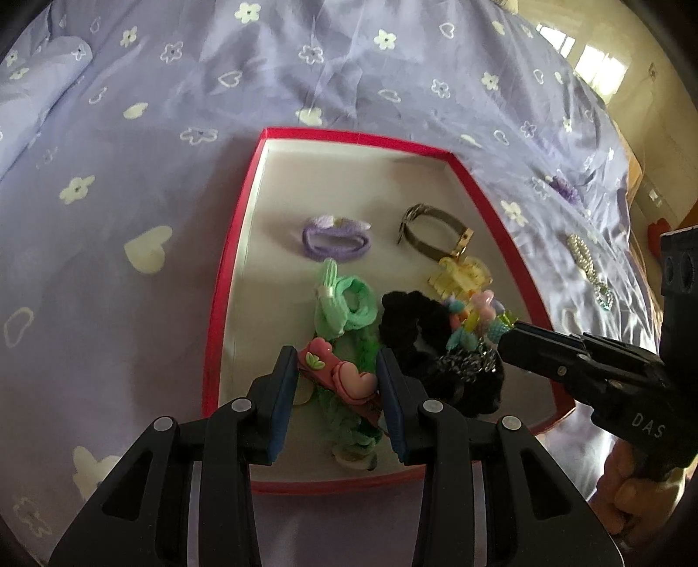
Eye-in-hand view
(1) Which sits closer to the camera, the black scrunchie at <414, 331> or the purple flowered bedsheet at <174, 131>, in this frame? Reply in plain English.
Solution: The nearer one is the black scrunchie.
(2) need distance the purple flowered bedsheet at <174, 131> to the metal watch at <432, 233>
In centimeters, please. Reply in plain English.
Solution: About 28.6 centimetres apart.
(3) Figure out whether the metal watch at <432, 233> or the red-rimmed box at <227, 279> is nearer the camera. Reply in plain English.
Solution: The red-rimmed box.
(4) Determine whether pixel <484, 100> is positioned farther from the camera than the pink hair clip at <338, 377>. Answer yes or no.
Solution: yes
